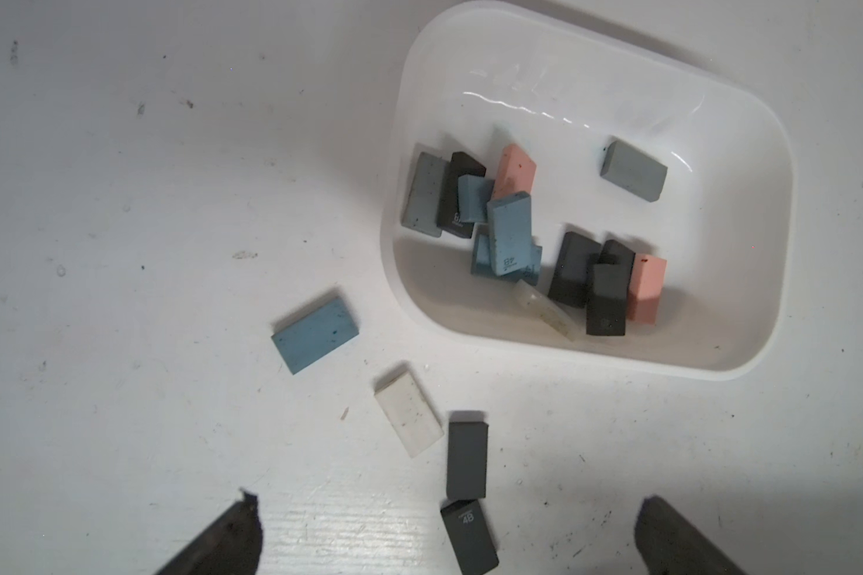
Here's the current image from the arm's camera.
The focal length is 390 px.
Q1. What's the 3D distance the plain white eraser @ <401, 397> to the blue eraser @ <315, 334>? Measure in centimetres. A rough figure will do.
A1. 6 centimetres

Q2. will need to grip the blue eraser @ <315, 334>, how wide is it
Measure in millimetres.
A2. 24 millimetres

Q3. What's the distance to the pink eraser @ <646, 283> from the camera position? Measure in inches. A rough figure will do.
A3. 11 inches

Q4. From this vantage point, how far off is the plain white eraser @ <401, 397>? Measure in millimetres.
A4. 240 millimetres

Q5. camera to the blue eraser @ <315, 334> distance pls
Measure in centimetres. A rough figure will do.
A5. 23 centimetres

